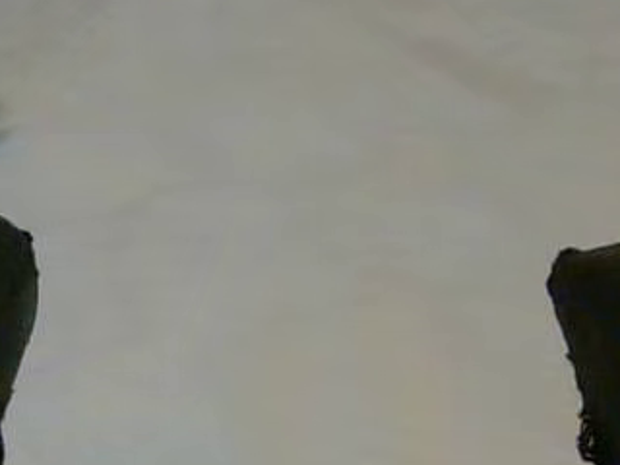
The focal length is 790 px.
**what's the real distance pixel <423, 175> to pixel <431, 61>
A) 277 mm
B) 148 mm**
B)

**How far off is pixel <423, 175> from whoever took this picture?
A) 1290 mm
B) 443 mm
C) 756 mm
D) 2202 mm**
B)

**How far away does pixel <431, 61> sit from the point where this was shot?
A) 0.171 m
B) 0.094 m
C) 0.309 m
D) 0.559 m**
D)

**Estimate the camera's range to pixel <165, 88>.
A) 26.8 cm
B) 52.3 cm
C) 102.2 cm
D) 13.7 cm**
B)

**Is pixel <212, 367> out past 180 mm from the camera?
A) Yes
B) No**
A)

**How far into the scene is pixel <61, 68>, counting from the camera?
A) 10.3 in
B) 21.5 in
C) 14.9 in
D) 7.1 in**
B)

